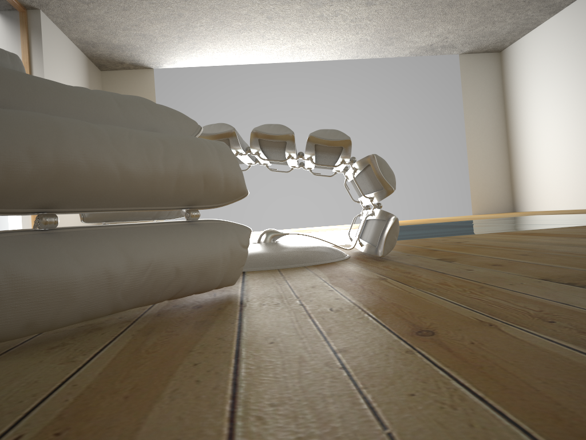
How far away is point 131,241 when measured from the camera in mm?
745

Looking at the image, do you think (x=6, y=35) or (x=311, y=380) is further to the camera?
(x=6, y=35)

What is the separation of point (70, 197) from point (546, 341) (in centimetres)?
59

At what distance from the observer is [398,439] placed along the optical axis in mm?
302

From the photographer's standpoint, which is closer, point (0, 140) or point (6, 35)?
point (0, 140)

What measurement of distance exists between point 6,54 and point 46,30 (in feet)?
11.7

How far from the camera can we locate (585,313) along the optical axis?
0.59 m

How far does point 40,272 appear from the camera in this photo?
1.98 ft

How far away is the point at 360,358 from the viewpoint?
48 cm

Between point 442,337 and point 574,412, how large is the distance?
8.3 inches

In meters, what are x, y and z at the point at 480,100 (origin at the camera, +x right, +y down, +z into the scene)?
(2.86, -1.58, 7.70)

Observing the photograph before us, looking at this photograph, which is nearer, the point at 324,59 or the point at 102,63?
the point at 102,63

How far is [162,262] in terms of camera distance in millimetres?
775

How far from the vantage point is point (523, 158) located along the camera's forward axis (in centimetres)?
731

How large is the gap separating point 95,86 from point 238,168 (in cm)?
668

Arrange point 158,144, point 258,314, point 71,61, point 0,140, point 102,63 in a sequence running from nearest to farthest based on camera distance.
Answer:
point 0,140
point 258,314
point 158,144
point 71,61
point 102,63

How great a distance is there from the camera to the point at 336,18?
596 centimetres

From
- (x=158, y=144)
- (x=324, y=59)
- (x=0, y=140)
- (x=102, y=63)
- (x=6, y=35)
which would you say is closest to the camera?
(x=0, y=140)

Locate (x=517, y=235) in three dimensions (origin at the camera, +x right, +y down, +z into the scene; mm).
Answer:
(942, 127, 2127)

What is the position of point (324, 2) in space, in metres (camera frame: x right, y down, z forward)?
(0.34, -2.19, 5.48)

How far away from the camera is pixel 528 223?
10.7ft

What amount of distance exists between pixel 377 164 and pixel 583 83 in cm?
567

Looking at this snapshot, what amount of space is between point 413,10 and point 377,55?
157 cm
